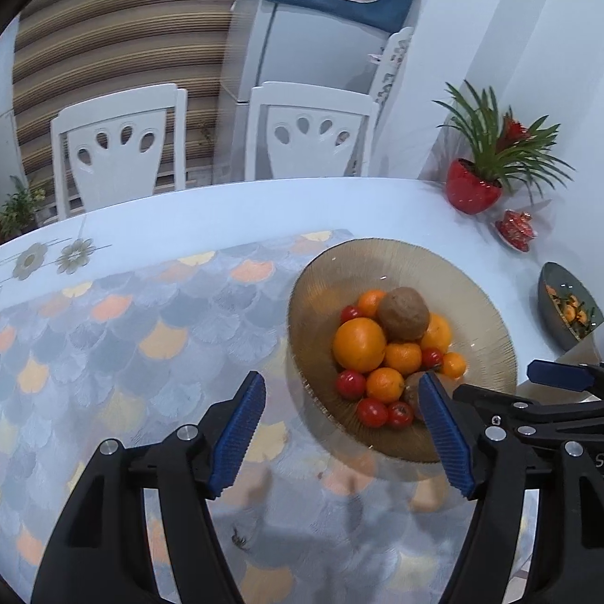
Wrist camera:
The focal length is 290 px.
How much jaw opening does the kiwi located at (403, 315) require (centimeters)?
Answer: 5 centimeters
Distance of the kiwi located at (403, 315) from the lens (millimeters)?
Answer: 296 millimeters
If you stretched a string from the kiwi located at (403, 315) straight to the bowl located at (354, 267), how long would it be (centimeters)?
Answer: 10 centimeters
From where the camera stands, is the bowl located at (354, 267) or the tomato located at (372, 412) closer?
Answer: The tomato
